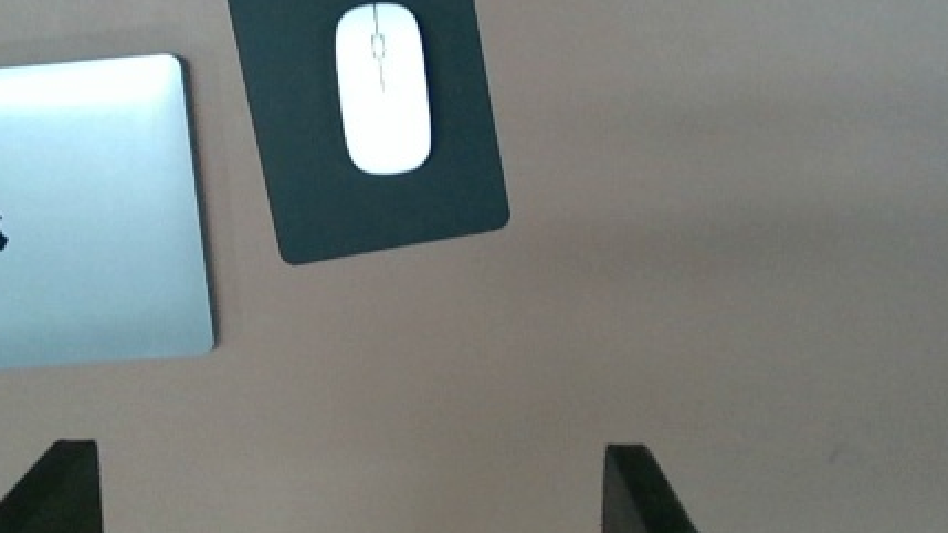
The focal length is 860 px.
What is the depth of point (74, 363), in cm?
61.0
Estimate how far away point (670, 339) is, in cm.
61.5
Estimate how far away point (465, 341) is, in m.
0.615
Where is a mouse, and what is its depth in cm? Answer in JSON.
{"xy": [387, 89], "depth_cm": 56.8}
